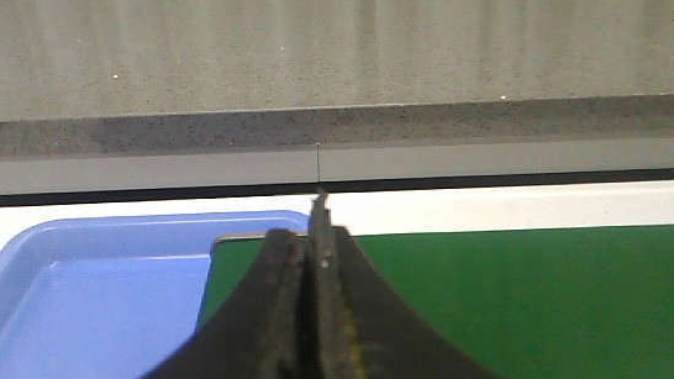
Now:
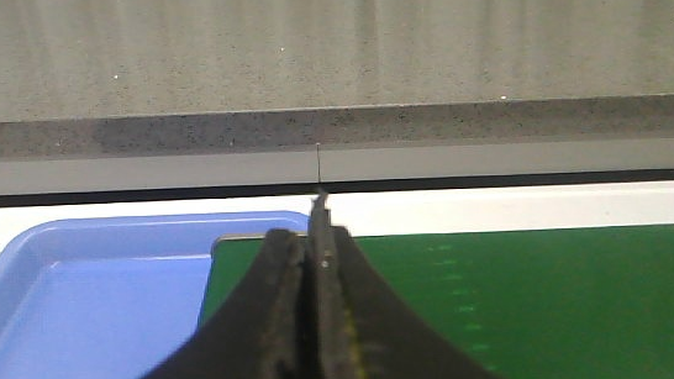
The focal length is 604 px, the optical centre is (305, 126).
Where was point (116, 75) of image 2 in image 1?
[115, 75]
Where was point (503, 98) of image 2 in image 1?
[502, 97]
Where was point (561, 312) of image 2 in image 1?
[560, 312]
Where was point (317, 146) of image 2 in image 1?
[317, 145]
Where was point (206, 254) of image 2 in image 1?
[206, 254]
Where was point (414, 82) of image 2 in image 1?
[413, 81]
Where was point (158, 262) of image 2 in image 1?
[157, 262]
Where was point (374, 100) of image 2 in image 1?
[374, 100]
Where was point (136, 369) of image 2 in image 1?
[135, 369]
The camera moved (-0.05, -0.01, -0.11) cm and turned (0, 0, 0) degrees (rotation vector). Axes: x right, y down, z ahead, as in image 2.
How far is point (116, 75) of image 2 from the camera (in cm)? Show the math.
Match in image 1: (115, 75)
Lens distortion: small
Corrected for the turn = (115, 75) rotated by (0, 0, 0) degrees = (115, 75)
Disparity in x = 115 − 116 = -1 px, too small to triangulate
Depth ≈ 68.5 cm
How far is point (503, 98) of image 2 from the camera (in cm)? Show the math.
Match in image 1: (502, 97)
Lens distortion: small
Corrected for the turn = (502, 97) rotated by (0, 0, 0) degrees = (502, 97)
Disparity in x = 502 − 503 = -1 px, too small to triangulate
Depth ≈ 58.1 cm
